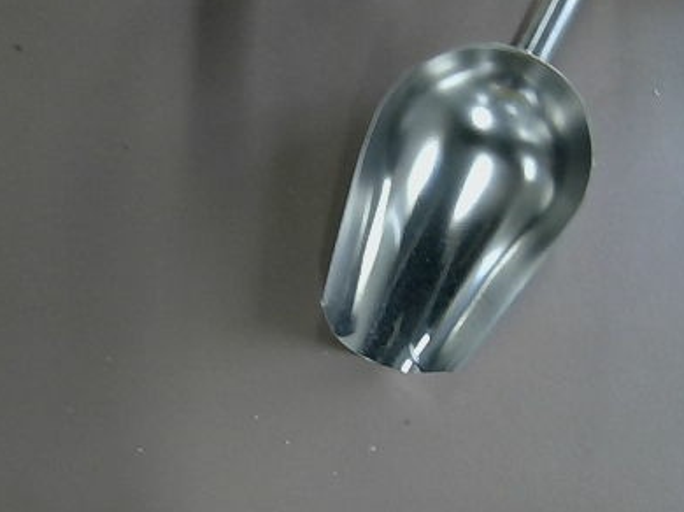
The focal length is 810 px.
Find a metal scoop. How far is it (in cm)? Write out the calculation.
Position in the image: (474, 167)
Edge pixels: (392, 93), (590, 158)
Span in the image = √((590 - 392)² + (158 - 93)²) = 208 px
Real span ≈ 8.9 cm
Distance = focal length × real span / span in the image = 810 × 8.9 / 208 = 34.7 cm
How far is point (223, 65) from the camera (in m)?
0.374
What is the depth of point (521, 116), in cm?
35.1
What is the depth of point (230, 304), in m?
0.374
